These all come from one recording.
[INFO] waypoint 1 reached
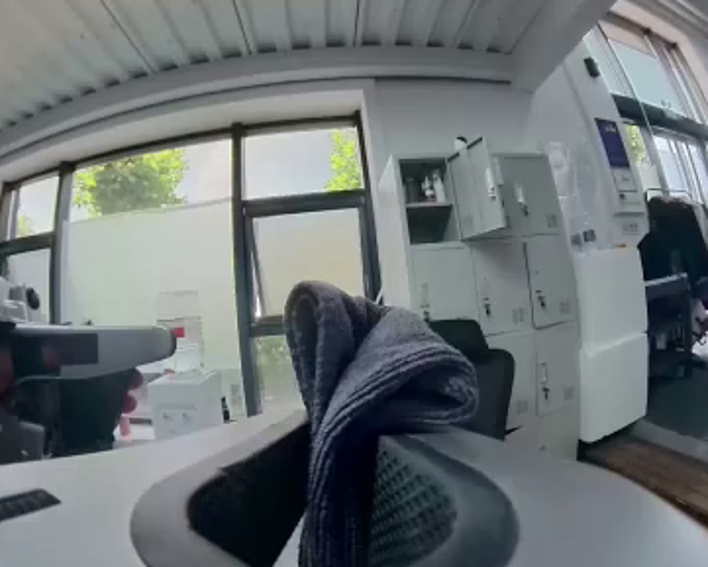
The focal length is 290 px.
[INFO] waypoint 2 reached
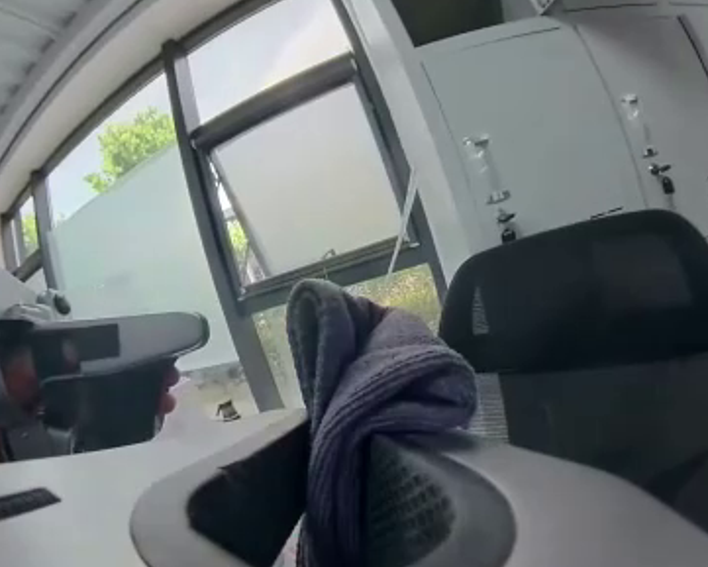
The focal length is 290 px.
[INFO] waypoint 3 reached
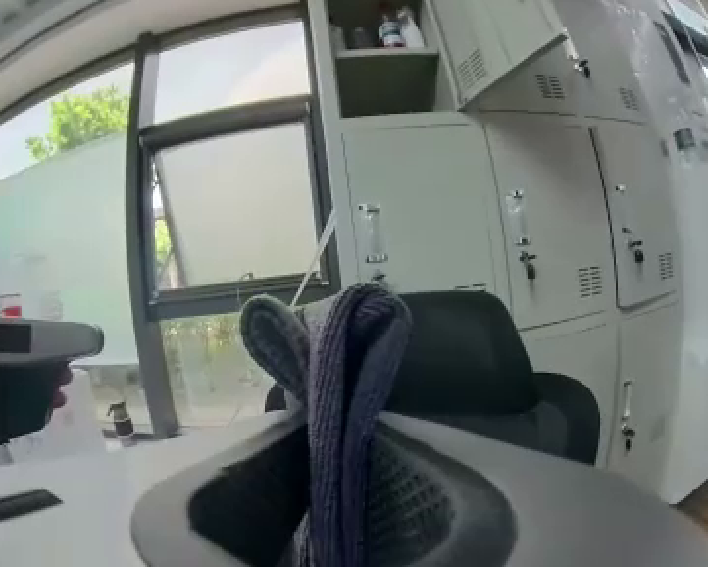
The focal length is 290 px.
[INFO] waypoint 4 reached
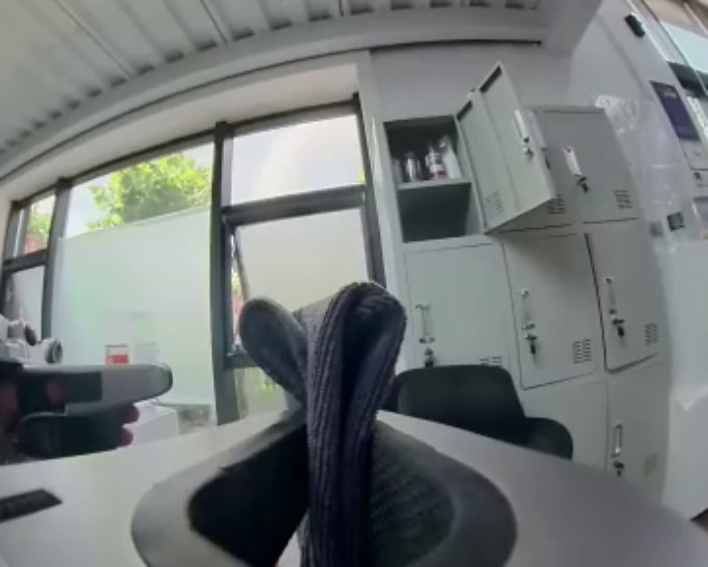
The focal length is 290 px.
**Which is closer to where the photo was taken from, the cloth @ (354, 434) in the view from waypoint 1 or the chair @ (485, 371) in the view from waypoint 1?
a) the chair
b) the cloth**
b

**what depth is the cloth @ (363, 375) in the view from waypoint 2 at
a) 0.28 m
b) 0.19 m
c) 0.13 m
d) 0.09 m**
d

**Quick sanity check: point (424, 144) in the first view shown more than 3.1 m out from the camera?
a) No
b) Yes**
a

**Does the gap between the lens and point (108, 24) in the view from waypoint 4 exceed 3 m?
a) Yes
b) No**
b

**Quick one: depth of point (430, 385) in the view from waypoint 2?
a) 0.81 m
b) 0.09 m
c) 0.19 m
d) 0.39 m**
b

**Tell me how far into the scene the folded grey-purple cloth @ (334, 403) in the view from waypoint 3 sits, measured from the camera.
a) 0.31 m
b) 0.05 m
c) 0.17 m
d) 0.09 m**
d

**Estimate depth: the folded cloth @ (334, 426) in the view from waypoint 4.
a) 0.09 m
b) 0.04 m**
a

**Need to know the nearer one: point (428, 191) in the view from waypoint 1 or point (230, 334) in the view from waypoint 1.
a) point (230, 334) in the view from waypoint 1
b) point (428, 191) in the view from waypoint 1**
b

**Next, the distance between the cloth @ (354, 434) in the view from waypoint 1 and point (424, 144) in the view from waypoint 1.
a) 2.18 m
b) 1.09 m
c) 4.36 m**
a

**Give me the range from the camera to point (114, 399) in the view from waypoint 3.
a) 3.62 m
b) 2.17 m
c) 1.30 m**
c

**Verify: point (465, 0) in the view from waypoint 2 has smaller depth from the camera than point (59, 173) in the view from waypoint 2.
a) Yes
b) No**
a

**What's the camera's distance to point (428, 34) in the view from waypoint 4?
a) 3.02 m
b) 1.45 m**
b

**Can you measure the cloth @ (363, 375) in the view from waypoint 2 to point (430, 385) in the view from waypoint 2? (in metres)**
0.02 m.

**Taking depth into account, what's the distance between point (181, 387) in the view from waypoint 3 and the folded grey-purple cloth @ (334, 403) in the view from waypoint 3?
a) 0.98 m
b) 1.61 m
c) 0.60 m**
b

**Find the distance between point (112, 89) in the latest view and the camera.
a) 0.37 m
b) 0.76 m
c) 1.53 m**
c

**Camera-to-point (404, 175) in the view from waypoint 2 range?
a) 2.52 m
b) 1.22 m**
b

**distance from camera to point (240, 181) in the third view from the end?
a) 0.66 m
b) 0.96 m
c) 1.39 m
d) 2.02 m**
c

